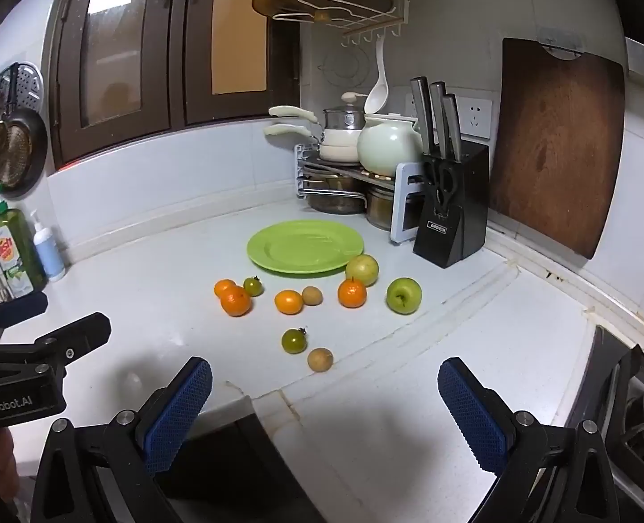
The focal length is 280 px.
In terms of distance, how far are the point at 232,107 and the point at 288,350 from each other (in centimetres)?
69.8

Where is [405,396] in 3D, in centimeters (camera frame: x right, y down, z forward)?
(8.7, 14.0, 25.2)

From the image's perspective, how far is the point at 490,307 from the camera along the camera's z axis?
14.75 inches

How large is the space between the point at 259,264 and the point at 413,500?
1.309 ft

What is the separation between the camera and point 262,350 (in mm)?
313

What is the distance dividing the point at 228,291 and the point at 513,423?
0.354m

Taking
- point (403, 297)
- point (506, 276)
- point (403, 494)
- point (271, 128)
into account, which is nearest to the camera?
point (403, 494)

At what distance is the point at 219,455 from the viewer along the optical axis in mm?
212

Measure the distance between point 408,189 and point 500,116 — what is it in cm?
26.4

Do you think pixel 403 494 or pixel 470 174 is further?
pixel 470 174

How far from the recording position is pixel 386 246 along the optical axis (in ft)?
1.804

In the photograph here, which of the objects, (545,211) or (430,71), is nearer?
(545,211)

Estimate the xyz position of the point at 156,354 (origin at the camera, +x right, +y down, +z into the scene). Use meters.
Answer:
(-0.216, 0.117, 0.295)

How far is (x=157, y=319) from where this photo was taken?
0.352 m

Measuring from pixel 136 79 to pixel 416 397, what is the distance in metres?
0.905

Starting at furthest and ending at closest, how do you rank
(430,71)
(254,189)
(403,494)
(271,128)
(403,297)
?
(254,189)
(271,128)
(430,71)
(403,297)
(403,494)

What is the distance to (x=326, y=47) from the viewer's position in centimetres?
62.5

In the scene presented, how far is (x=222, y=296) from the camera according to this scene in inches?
14.16

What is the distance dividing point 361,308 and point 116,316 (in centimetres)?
39.5

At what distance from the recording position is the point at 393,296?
35.9cm

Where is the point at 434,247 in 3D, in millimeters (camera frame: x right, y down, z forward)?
(208, -28, 482)

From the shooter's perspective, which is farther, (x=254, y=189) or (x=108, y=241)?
(x=254, y=189)

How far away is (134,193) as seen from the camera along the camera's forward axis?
0.575m
